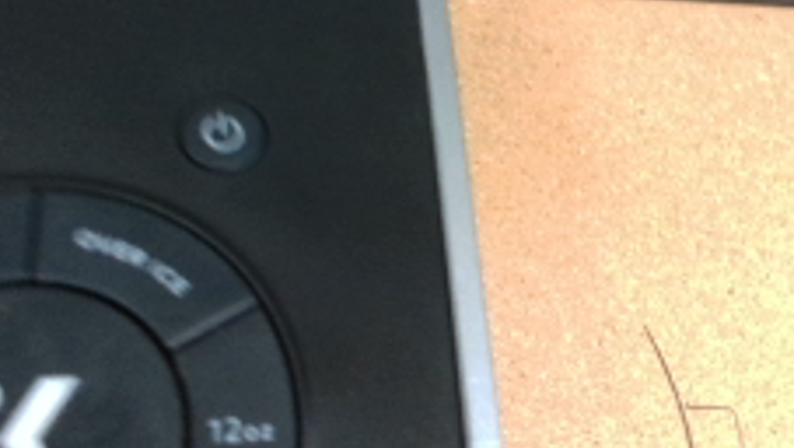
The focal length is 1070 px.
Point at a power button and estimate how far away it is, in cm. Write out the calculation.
Pixel: (225, 131)
Edges: (183, 136), (264, 136)
Apparent size = 264 - 183 = 81 px
Real size ≈ 1.1 cm
Distance = focal length × real size / apparent size = 1070 × 1.1 / 81 = 14.5 cm
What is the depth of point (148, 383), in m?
0.133
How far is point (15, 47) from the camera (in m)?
0.152
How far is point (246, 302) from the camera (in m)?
0.141
